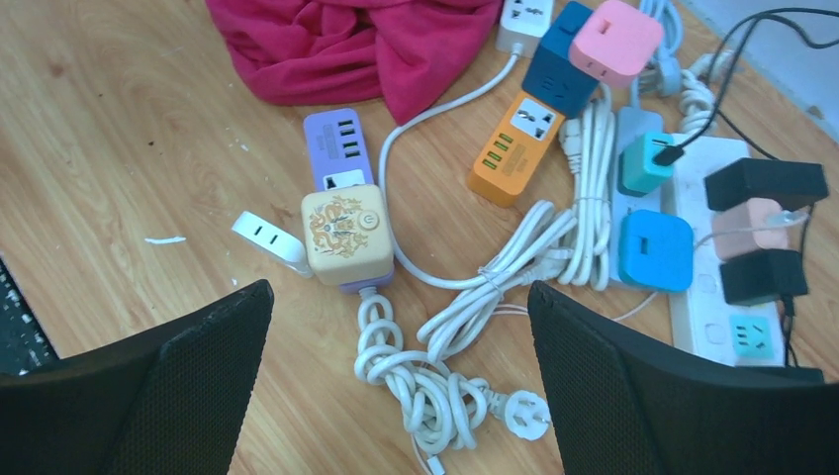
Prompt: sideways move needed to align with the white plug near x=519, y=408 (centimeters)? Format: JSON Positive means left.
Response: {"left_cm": -8.2}

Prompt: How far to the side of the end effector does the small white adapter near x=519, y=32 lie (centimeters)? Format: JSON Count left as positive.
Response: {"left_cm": -10.8}

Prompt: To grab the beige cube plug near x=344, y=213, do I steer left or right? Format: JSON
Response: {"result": "left"}

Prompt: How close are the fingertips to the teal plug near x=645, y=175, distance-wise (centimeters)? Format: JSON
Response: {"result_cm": 28.2}

